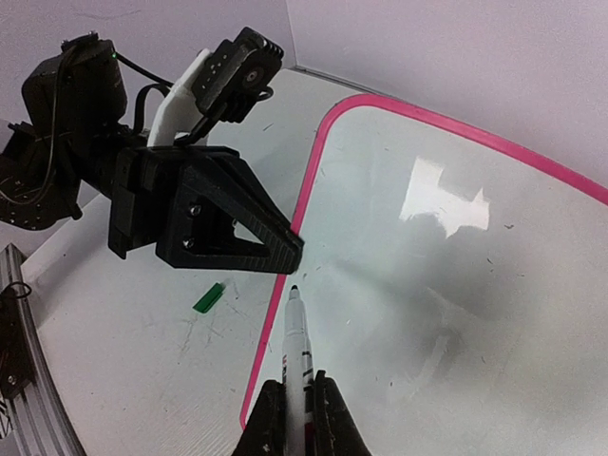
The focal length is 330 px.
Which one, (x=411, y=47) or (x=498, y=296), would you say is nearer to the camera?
(x=498, y=296)

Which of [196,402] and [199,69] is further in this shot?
[196,402]

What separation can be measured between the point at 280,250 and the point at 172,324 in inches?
9.94

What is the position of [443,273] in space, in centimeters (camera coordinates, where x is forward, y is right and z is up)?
(13.5, 6.5, -2.0)

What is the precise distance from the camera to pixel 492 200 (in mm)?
117

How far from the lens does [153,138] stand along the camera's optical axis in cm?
17.9

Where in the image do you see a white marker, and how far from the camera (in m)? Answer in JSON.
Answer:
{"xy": [295, 352], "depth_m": 0.102}

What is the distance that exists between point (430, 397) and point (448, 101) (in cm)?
52.7

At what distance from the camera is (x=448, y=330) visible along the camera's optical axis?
0.14m

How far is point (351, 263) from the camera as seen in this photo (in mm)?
161

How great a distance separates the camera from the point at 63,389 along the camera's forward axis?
31.6 centimetres

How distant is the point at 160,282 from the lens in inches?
15.72

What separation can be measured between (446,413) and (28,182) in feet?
1.02

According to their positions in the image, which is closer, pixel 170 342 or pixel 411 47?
pixel 170 342

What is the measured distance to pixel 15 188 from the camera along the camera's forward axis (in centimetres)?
18.0

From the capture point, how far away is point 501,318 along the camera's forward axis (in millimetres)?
122

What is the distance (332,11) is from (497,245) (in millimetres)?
637

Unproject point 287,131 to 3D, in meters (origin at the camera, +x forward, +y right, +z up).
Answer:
(0.550, -0.017, 0.168)

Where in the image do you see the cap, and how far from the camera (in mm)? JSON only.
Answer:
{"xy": [210, 297], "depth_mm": 372}
